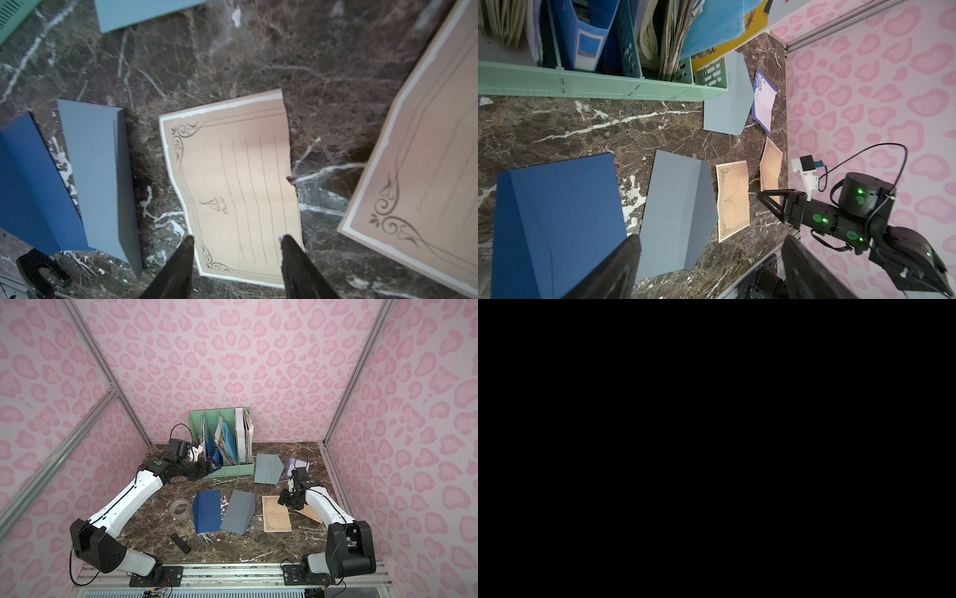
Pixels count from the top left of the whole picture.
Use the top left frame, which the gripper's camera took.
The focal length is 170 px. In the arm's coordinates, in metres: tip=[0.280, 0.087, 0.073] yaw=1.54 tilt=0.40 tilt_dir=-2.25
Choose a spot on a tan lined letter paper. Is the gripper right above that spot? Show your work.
Tan lined letter paper: pixel (233, 186)
Spot straight below the gripper: (260, 192)
Offset right in the image: about -0.027 m
Offset up in the image: about 0.002 m
Image right, in the arm's axes = (cos(yaw), sin(yaw)) = (cos(1.54), sin(1.54)) = (0.031, 1.000)
Image up, in the arm's axes = (-sin(yaw), cos(yaw)) = (-1.000, 0.031)
Move = offset right * image right + offset up * image up = -0.027 * (0.031, 1.000) + 0.002 * (-1.000, 0.031) = (-0.003, -0.027) m
New position = tip + move = (0.280, 0.087) + (-0.003, -0.027) = (0.277, 0.060) m
Length of the move = sqrt((-0.003)^2 + (-0.027)^2) = 0.027 m
Lined up (within 0.02 m)? 0.027 >= 0.02, so no
